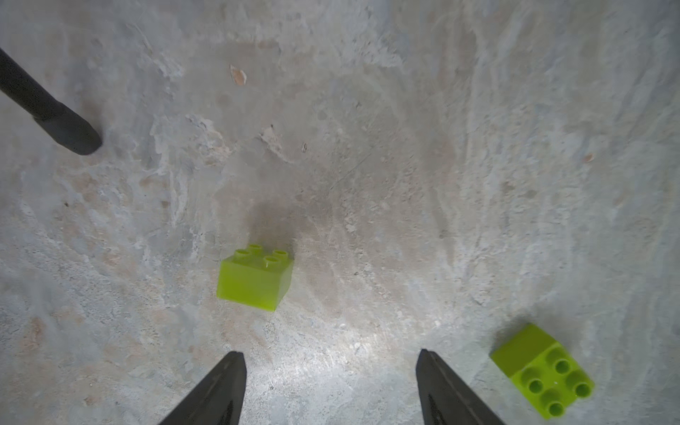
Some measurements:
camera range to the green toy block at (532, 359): 12.9cm.
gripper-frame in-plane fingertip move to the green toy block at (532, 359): Right 10.9cm / down 3.0cm.
